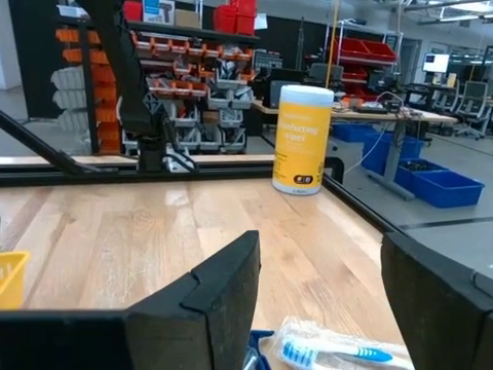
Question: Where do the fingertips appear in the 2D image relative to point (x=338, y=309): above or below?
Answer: In the 2D image, the fingertips are above point (x=338, y=309).

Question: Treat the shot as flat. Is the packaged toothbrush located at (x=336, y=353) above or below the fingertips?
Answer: The packaged toothbrush located at (x=336, y=353) appears below the fingertips in the shot.

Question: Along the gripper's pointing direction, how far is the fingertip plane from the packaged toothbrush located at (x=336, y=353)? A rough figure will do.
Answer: Close to 14 cm.

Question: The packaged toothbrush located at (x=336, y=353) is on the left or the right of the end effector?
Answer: The answer is right.

